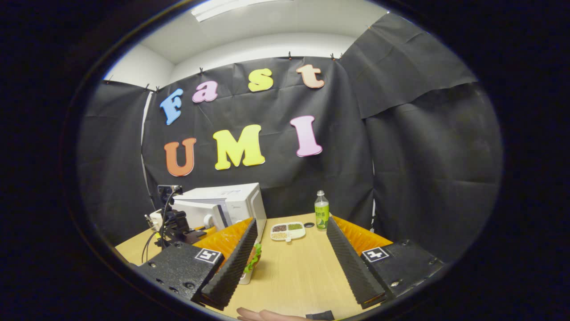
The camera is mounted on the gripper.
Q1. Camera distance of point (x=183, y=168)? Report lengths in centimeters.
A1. 82.9 cm

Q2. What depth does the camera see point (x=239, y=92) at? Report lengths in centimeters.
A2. 88.4 cm

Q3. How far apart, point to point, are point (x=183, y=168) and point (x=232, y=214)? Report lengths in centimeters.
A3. 66.6 cm

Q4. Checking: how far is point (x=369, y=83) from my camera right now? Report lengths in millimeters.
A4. 638 mm

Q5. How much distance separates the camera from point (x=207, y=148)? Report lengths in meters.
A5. 0.861 m

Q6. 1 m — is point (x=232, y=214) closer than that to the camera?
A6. yep

